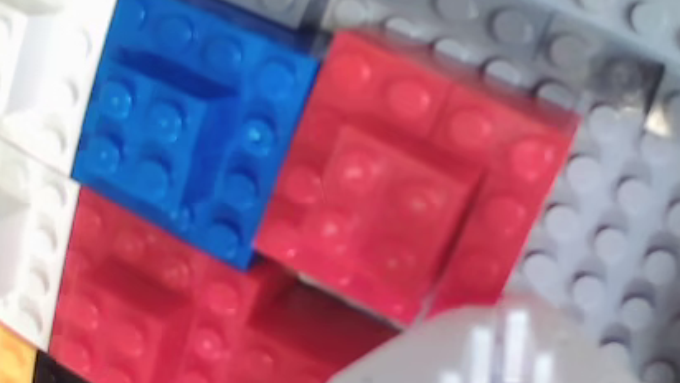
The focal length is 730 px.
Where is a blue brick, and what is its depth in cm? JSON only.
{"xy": [202, 85], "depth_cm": 10.2}
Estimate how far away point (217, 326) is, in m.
0.108
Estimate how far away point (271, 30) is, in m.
0.109
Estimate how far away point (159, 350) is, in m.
0.103
